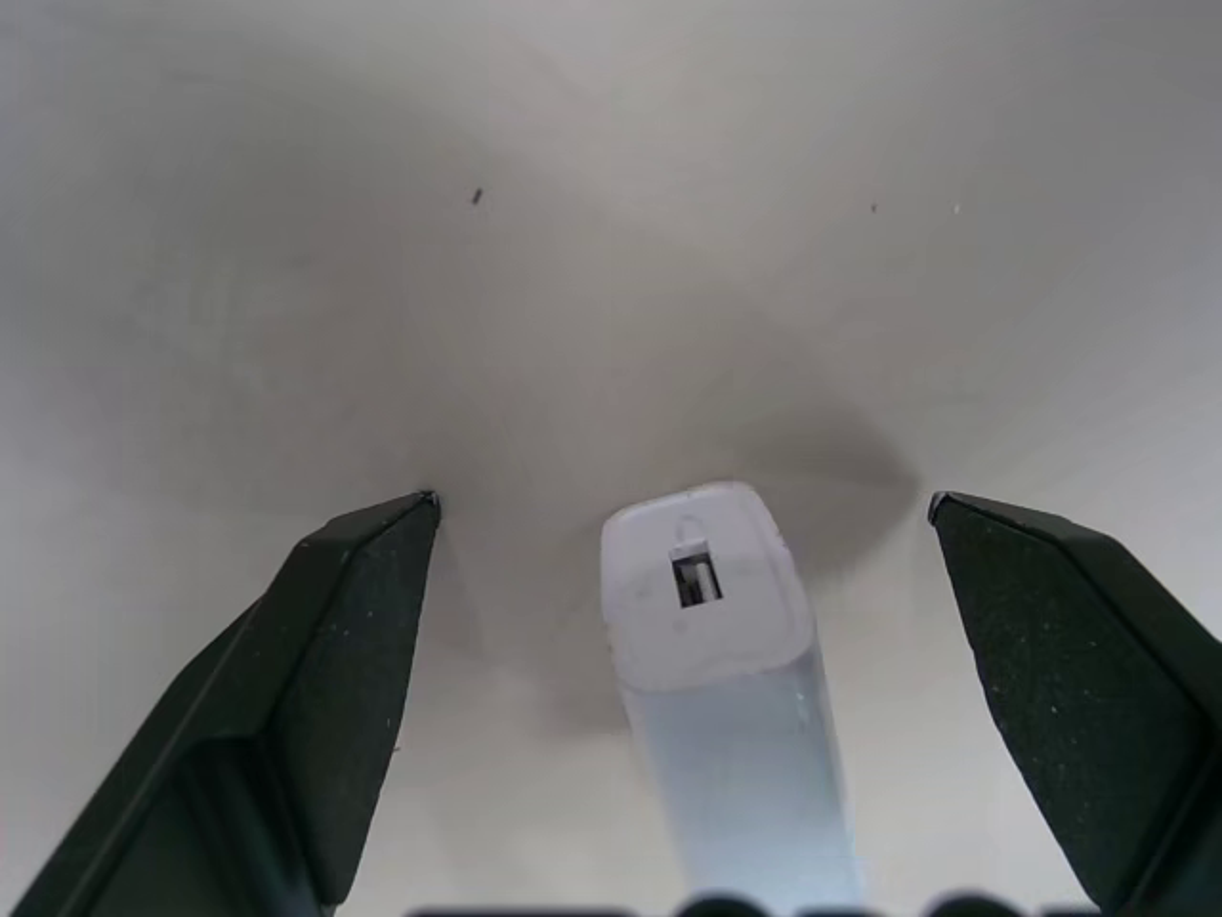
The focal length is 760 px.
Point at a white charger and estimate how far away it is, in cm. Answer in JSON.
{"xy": [711, 625], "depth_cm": 8.2}
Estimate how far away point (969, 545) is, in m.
0.09
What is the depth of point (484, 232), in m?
0.09
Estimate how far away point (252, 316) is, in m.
0.09
